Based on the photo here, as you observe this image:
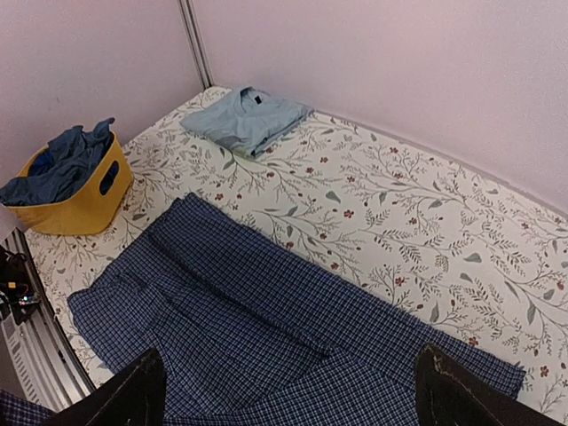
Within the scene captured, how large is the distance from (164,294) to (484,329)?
1.503 ft

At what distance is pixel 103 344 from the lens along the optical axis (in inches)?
13.91

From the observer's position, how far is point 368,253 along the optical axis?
436mm

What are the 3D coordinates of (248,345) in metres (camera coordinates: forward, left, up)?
(0.349, 0.047, -0.167)

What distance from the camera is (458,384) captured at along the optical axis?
0.063m

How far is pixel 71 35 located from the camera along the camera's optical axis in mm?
512

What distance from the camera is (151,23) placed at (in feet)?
2.202

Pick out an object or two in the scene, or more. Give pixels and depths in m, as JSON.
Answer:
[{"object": "yellow basket", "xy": [89, 200], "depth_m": 0.467}, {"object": "floral table cover", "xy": [399, 222], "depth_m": 0.465}, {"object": "folded light blue T-shirt", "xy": [247, 115], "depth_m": 0.688}]

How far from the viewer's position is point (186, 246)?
460 mm

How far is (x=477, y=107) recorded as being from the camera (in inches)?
17.82

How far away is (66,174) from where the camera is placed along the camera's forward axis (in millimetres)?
543

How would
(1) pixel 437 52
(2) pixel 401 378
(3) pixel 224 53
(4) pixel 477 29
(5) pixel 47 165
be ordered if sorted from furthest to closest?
1. (3) pixel 224 53
2. (5) pixel 47 165
3. (1) pixel 437 52
4. (4) pixel 477 29
5. (2) pixel 401 378

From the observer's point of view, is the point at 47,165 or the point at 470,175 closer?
the point at 470,175

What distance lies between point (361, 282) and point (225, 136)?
41.8 centimetres

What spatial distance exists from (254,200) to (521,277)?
0.471 m

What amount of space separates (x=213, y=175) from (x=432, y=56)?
47.8 cm

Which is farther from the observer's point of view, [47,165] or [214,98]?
[214,98]

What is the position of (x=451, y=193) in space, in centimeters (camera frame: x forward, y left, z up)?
(48.9, -29.8, 3.2)
